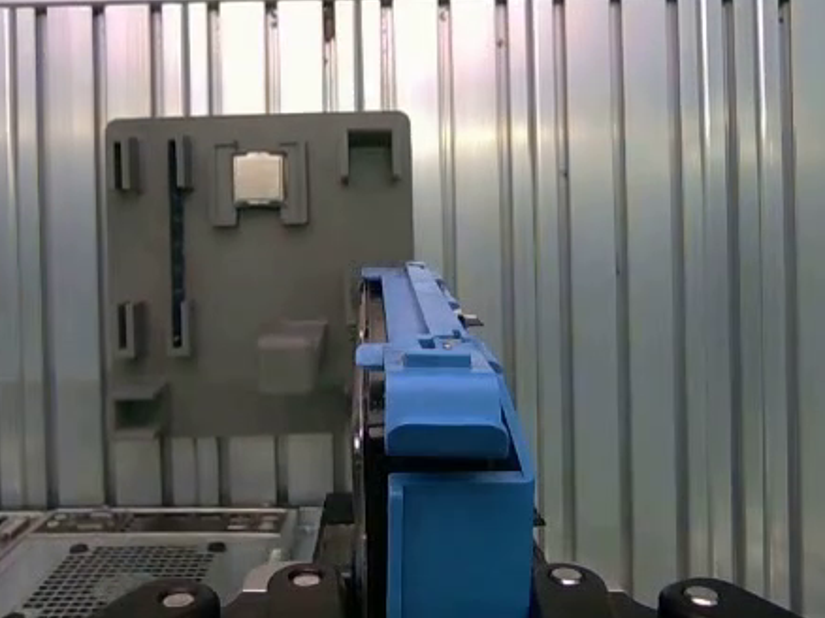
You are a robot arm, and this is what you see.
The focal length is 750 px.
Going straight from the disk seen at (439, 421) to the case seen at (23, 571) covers 16 inches.
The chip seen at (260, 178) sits 20 inches from the camera.
